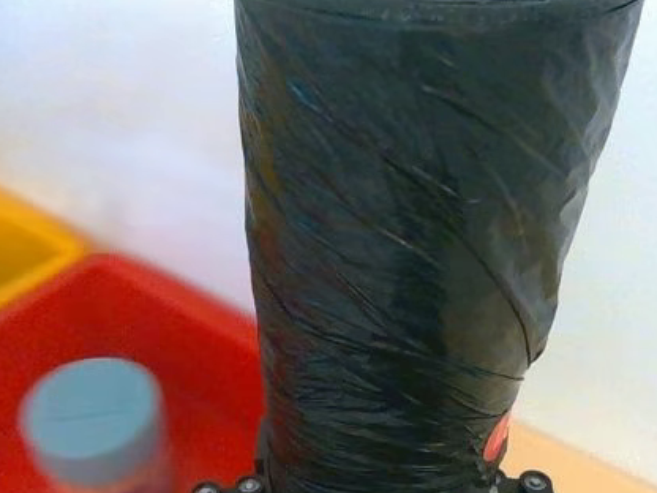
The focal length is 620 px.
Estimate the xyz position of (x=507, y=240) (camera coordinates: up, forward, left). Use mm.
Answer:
(1, 82, -24)

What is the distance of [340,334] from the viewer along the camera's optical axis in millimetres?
90

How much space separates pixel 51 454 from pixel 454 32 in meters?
0.21

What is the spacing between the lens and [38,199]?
36.3 cm

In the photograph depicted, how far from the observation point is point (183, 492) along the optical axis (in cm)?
29.0

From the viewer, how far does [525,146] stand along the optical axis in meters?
0.07

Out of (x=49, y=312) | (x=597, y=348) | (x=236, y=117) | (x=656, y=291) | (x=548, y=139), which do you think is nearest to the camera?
(x=548, y=139)

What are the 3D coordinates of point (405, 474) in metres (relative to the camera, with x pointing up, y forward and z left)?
(-0.039, 0.102, -0.013)

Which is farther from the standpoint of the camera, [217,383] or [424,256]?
[217,383]

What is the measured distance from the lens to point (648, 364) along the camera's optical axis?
0.20 m

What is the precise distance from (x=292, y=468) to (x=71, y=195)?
0.28 m

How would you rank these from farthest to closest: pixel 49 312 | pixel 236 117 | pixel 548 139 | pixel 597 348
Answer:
pixel 49 312, pixel 236 117, pixel 597 348, pixel 548 139

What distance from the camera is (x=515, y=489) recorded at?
137 millimetres

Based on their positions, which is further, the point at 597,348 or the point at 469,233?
the point at 597,348

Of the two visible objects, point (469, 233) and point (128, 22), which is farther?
point (128, 22)

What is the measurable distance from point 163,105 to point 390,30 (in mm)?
225

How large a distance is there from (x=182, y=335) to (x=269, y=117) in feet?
0.81

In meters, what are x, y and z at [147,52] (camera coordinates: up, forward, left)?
(0.080, 0.266, 0.075)

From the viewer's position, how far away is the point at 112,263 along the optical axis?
1.067 ft

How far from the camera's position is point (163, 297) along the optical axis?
1.012ft

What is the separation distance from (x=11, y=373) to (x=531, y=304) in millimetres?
288

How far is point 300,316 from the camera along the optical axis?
0.302 ft

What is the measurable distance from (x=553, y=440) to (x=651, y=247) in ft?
0.32
